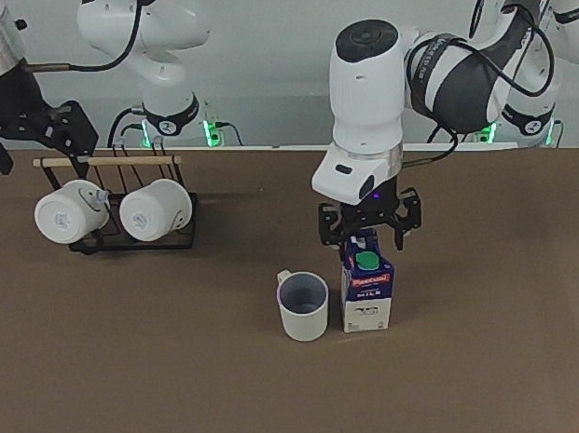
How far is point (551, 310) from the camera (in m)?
1.016
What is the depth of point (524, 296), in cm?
103.8
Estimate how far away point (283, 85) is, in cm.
184.9
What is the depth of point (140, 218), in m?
0.959
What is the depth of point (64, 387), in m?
0.919
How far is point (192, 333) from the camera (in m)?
0.978
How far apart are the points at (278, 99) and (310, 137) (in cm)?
19.8
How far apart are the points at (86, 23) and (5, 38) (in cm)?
62.2
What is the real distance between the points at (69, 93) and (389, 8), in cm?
105.0
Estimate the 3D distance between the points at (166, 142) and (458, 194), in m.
0.674
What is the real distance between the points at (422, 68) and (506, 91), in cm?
10.0
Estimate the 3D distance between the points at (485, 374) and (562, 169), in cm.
52.1
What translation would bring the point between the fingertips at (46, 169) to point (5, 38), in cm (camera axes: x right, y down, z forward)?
5.1, -9.6, -16.6
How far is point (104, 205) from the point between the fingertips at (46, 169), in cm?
28.7
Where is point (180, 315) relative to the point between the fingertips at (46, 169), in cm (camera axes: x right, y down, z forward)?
7.2, 20.7, 30.2
